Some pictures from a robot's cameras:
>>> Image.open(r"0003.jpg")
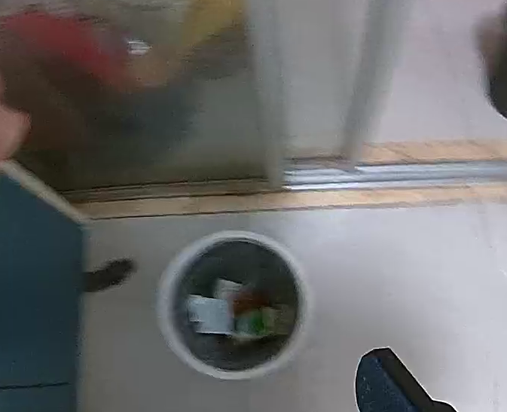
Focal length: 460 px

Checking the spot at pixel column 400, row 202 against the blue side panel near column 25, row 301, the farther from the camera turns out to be the spot at pixel column 400, row 202.
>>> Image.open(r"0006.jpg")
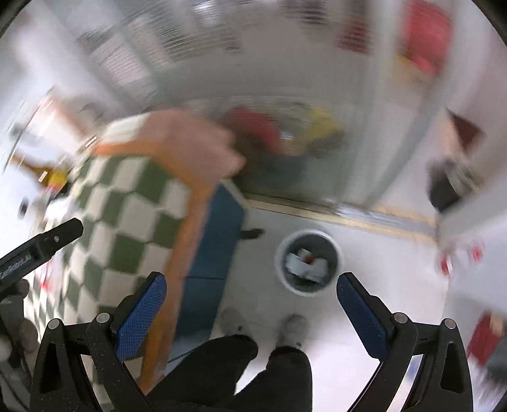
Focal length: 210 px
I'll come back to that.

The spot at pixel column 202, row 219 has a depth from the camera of 525 millimeters.
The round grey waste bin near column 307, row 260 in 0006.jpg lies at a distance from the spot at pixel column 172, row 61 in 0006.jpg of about 868 millimeters.
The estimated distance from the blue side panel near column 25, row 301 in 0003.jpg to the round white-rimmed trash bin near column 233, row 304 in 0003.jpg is 395 millimeters.
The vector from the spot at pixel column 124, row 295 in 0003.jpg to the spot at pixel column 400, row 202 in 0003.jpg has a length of 663 millimeters.
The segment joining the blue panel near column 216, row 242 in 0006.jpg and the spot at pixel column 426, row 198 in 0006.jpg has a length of 1162 millimeters.
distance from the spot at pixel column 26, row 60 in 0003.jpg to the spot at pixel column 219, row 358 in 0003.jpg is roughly 585 millimeters
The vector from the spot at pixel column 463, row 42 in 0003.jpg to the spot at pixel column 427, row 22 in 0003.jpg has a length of 120 millimeters.
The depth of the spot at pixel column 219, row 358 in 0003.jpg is 792 millimeters.
